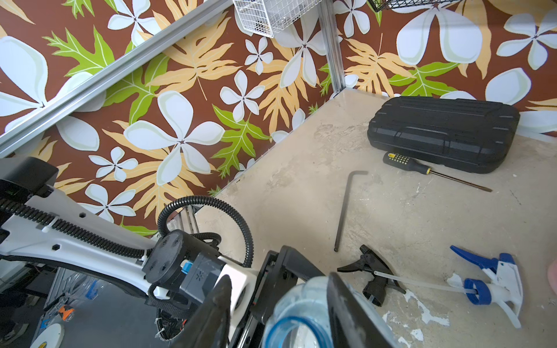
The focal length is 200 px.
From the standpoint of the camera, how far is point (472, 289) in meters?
0.284

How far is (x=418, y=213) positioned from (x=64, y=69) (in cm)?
77.4

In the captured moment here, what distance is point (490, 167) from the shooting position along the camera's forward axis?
362 mm

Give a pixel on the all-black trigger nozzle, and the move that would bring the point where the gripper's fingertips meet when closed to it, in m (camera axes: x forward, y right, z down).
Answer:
[377, 280], offset (0.238, 0.170, 0.120)

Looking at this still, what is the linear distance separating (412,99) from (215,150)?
58.1 centimetres

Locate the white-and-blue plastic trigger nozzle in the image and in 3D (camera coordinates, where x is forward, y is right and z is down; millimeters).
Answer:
(497, 280), at (281, 317, 143)

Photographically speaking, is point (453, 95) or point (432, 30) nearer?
point (432, 30)

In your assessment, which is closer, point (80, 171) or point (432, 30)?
point (432, 30)

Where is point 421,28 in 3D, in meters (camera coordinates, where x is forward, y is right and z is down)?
(0.466, 0.345, -0.324)

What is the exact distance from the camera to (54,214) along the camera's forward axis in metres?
0.205

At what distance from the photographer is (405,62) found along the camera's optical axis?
21.50 inches

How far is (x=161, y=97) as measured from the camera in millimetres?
517

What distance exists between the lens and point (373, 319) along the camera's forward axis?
0.140 meters

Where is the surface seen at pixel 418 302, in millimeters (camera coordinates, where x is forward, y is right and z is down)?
(313, 226, 193)

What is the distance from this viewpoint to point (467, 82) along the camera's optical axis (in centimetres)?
45.8

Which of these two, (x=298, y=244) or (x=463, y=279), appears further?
(x=298, y=244)

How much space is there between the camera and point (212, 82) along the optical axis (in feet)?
1.857

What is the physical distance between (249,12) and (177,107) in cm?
29.5

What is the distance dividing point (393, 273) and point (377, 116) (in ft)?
1.114
